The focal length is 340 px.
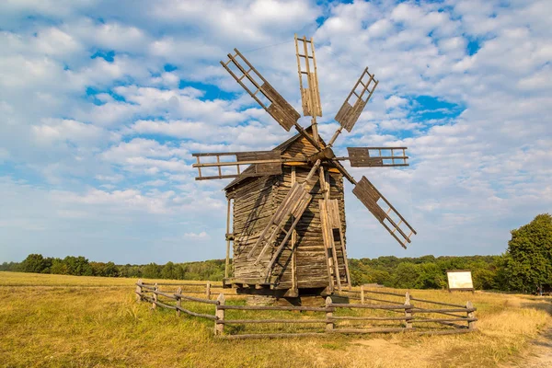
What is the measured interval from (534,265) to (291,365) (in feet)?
111

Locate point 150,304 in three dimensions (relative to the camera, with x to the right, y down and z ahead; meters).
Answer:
(-5.43, 5.23, 14.77)

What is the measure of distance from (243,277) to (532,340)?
36.6ft

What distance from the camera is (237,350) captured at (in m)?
7.89

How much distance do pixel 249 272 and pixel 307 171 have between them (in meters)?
5.36

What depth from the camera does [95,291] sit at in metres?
24.8

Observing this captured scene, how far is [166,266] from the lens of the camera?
228ft

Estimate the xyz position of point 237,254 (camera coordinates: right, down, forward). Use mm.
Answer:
(-1946, 3587, 17406)

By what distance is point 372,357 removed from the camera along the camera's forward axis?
8086 millimetres

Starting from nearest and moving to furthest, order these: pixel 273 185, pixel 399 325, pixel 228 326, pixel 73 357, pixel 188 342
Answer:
1. pixel 73 357
2. pixel 188 342
3. pixel 228 326
4. pixel 399 325
5. pixel 273 185

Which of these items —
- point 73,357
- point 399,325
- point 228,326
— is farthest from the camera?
point 399,325

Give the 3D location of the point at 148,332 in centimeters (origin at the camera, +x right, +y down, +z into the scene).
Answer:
(-333, 389, 894)

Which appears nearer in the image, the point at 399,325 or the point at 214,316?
the point at 214,316

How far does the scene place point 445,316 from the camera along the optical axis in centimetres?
1617

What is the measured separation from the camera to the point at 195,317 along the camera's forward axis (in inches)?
442

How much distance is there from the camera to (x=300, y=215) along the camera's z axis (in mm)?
13547

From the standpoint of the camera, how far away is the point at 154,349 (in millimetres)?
7734

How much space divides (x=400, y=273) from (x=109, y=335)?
6839cm

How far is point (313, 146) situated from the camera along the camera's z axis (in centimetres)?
1595

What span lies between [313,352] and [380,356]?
1.63 meters

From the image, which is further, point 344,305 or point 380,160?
point 380,160

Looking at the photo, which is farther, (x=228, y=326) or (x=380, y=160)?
(x=380, y=160)

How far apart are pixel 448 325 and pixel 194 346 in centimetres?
960
